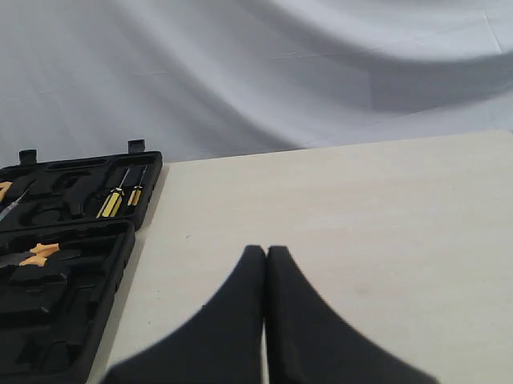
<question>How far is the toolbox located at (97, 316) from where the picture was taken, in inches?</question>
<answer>14.0</answer>
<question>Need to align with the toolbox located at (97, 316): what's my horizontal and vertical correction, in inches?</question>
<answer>5.6 to the left; 6.6 down</answer>
